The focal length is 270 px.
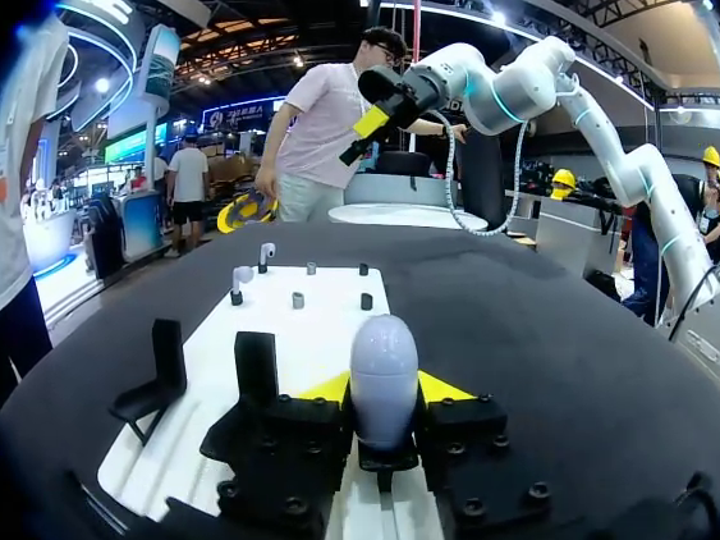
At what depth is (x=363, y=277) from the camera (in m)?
0.301

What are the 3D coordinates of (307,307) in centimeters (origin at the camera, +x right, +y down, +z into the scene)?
(-4.5, 3.2, 22.8)

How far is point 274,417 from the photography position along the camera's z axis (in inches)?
2.74

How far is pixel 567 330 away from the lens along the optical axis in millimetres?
193

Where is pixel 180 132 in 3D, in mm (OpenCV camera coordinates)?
(-4220, -3143, 4615)

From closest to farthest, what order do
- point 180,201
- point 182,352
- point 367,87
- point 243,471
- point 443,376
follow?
point 243,471
point 182,352
point 443,376
point 367,87
point 180,201

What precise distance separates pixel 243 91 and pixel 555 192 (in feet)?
20.925

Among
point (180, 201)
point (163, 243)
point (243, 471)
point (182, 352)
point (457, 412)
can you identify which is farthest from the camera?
point (163, 243)

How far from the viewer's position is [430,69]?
340 mm

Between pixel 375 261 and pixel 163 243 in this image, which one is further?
pixel 163 243

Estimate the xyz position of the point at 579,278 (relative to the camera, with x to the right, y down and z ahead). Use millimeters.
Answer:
(359, 13, 334)

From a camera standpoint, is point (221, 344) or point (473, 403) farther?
point (221, 344)

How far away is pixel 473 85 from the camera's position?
36.9cm

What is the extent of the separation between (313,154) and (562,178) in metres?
1.878

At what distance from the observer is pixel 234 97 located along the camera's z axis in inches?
190.43

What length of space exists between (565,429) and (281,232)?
21.97 inches

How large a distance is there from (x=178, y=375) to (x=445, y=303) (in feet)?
0.759

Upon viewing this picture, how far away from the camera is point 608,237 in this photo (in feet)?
4.494

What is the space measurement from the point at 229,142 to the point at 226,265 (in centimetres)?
585.4

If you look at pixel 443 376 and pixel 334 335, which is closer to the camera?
pixel 443 376

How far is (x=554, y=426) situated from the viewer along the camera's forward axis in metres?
0.097

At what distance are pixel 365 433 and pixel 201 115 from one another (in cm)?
711.1

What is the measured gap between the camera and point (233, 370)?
0.465 ft
